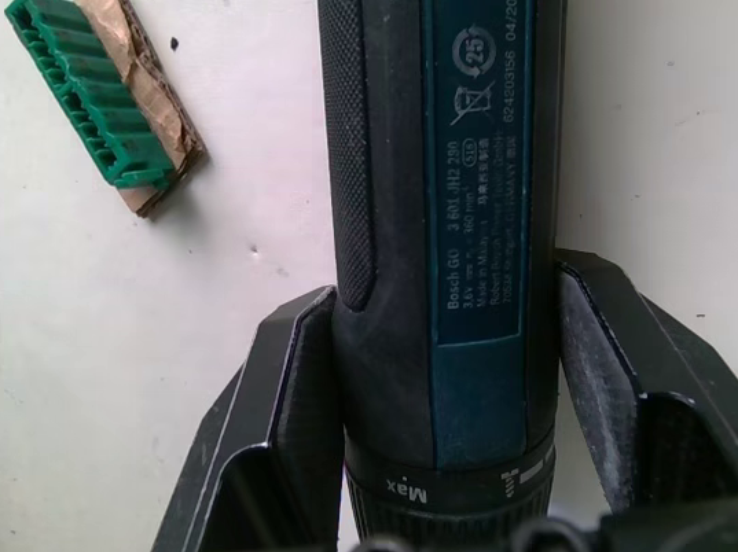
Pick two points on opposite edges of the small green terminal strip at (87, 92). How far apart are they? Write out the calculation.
Physical size ≈ 1.4 cm
Edges: (63, 108), (118, 74)
Size in the image = √((118 − 63)² + (108 − 74)²) = 65 px
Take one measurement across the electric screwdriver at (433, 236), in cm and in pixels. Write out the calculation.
Physical size ≈ 3.1 cm
Edges: (336, 236), (553, 236)
Size in the image = 553 − 336 = 217 px
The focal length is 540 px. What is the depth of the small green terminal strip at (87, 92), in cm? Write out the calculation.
Distance = focal length × physical size ÷ size in the image = 540 × 1.4 ÷ 65 = 11.6 cm
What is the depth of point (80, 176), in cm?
12.8
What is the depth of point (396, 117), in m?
0.07
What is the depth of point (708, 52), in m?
0.09
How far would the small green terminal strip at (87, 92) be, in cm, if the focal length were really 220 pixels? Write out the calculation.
Distance = focal length × physical size ÷ size in the image = 220 × 1.4 ÷ 65 = 4.7 cm
